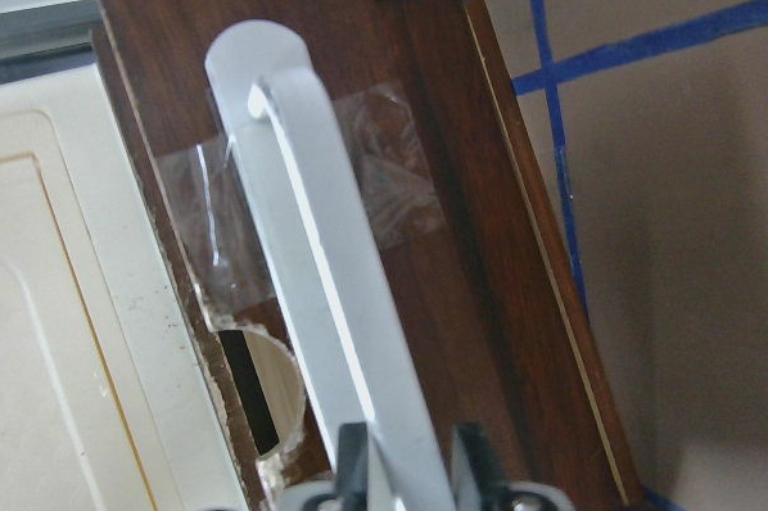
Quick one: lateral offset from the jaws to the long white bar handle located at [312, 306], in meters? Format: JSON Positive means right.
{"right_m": -0.027}

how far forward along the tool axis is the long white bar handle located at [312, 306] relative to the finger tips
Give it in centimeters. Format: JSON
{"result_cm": 1.8}

